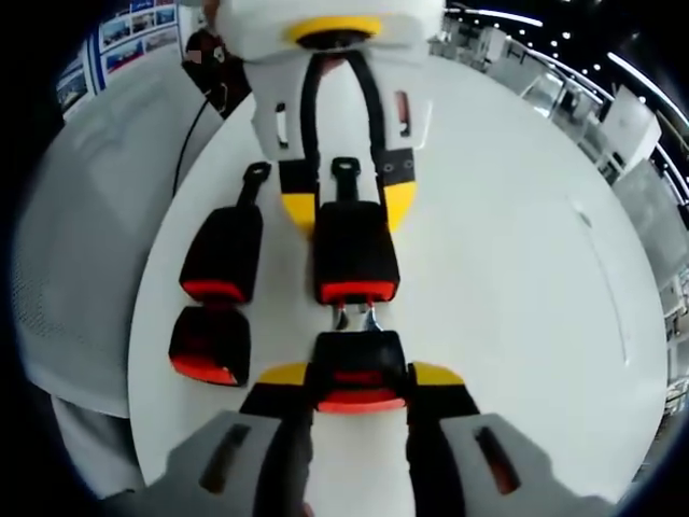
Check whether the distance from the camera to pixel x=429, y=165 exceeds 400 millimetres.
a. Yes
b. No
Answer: b. No
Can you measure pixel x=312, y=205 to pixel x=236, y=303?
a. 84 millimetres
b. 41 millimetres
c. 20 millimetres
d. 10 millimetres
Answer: a. 84 millimetres
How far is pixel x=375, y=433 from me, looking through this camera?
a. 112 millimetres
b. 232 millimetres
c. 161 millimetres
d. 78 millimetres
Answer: a. 112 millimetres
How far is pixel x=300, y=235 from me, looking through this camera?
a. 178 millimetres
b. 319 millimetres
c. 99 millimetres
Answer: a. 178 millimetres
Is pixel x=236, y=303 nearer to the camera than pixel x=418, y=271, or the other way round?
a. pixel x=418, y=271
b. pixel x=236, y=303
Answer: b. pixel x=236, y=303
